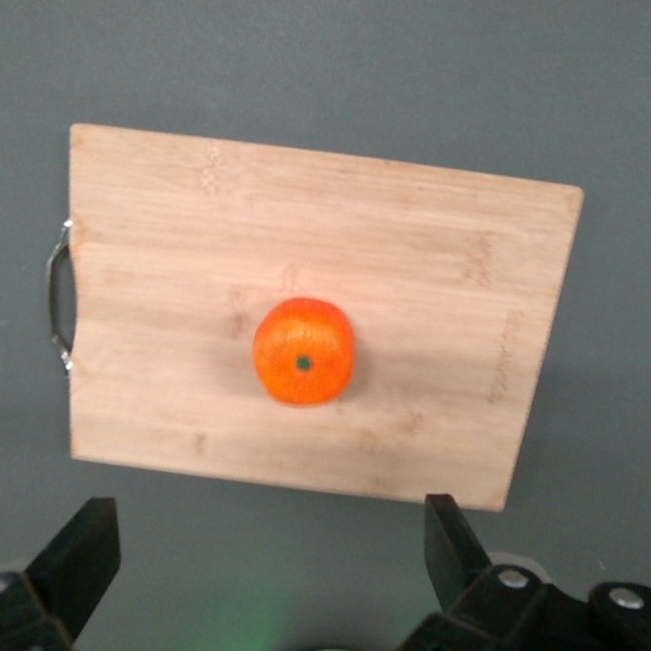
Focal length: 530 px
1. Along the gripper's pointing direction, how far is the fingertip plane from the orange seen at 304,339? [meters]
0.150
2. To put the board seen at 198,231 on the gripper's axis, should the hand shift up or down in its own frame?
up
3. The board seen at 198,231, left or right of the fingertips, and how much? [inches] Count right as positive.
-2.4
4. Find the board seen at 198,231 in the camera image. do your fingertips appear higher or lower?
lower
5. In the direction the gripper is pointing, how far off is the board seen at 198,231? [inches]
7.7
